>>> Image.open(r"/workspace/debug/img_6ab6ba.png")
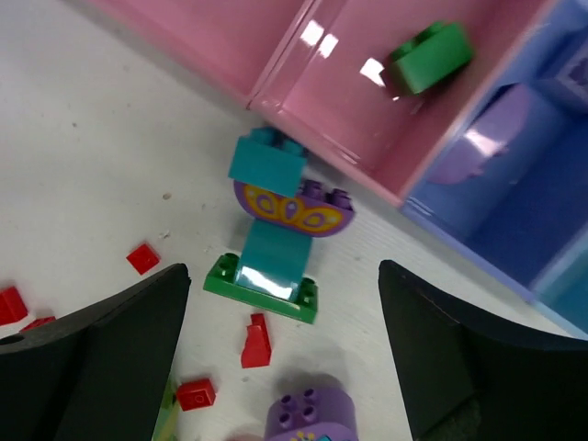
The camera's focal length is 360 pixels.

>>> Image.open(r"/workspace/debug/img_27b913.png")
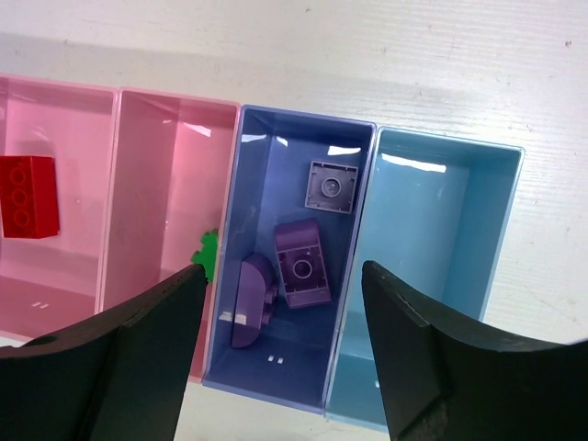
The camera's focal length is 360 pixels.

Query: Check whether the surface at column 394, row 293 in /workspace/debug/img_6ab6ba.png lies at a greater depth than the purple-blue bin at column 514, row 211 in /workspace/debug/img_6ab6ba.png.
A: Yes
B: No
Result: B
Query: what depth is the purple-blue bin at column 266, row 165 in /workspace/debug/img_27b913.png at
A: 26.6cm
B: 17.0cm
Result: A
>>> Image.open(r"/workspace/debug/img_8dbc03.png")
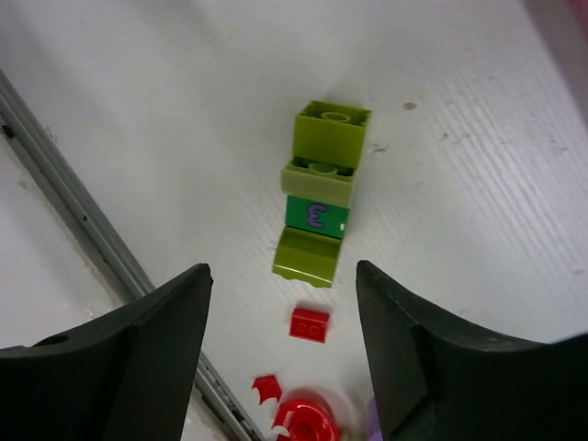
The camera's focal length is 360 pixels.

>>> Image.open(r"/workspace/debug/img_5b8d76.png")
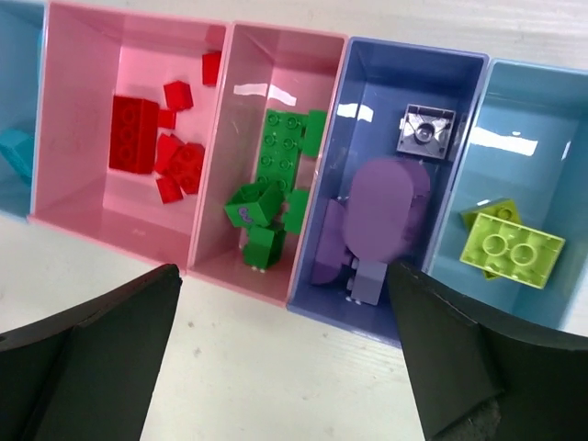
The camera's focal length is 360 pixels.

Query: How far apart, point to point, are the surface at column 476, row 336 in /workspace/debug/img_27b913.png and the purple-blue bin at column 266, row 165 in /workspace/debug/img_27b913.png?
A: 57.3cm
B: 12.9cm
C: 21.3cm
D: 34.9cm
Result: C
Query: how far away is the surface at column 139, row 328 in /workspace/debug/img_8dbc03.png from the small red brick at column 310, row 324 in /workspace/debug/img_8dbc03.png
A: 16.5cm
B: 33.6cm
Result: A
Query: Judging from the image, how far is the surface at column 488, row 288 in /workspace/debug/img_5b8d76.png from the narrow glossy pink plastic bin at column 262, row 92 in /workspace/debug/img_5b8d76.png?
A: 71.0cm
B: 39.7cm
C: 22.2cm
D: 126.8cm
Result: C
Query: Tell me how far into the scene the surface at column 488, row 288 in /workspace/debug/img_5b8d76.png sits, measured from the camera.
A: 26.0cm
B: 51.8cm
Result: A
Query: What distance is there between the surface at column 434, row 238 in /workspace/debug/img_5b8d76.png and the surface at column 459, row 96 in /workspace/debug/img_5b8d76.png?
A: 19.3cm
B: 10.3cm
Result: B
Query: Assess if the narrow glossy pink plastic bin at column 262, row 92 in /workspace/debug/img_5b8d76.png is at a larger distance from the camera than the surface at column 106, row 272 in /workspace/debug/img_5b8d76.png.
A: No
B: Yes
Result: A
